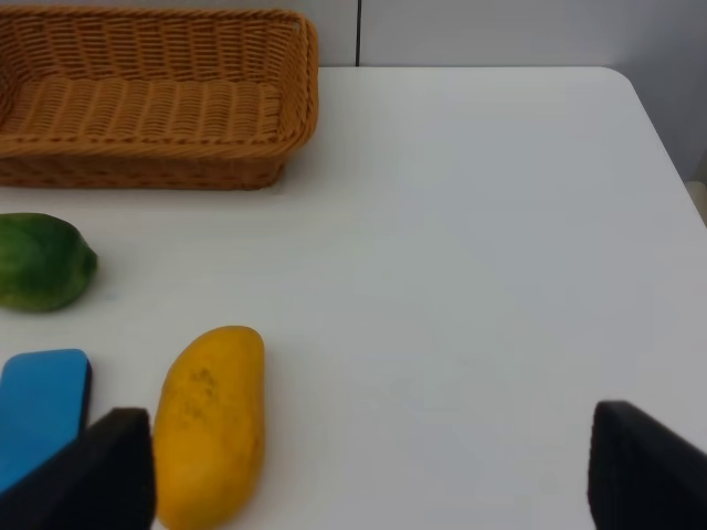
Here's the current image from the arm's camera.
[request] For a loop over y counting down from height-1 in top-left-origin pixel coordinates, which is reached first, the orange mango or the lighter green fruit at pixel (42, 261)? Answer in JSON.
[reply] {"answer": "the orange mango"}
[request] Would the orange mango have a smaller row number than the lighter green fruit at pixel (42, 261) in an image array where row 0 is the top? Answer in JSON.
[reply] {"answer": "no"}
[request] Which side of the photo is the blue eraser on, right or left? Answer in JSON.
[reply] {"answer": "left"}
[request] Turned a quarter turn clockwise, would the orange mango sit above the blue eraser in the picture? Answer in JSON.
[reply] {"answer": "no"}
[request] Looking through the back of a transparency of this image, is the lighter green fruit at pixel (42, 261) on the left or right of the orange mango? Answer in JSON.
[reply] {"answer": "right"}
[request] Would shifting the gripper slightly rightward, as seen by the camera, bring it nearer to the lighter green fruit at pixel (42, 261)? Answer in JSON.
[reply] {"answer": "no"}
